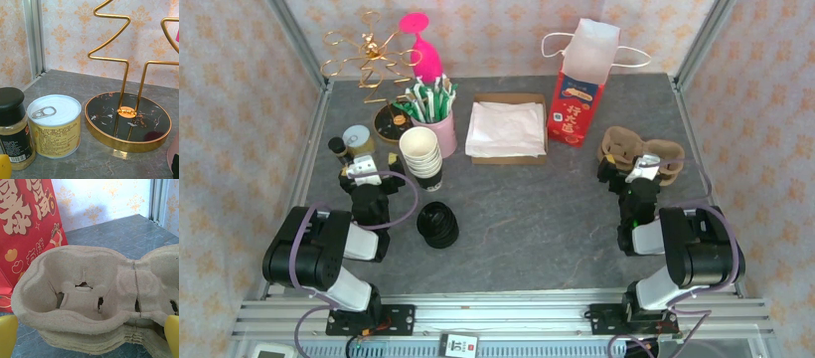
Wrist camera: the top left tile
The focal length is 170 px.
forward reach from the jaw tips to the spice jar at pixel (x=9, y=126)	8 cm.
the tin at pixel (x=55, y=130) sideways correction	4 cm to the left.
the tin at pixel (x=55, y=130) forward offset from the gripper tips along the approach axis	10 cm.
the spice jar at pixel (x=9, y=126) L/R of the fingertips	Left.
